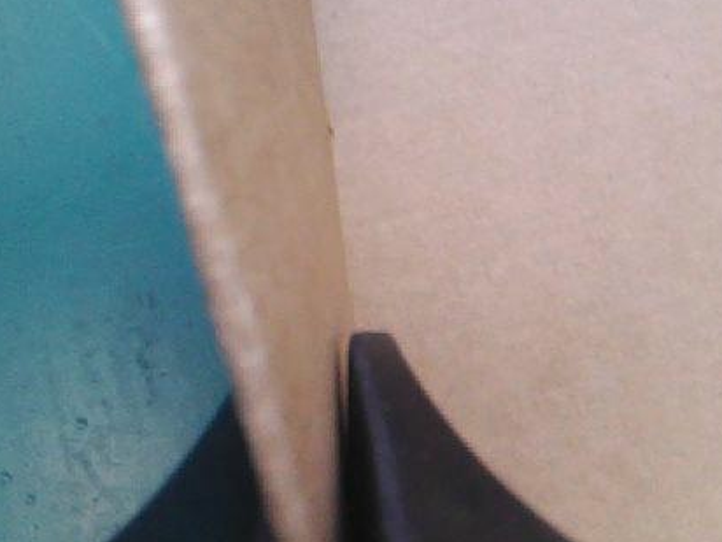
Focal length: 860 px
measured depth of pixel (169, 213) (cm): 27.0
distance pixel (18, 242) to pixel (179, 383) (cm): 7.0
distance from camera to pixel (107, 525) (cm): 27.6
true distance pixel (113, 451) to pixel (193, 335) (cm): 4.4
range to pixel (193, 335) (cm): 27.1
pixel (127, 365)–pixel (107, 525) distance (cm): 4.9
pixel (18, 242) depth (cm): 27.7
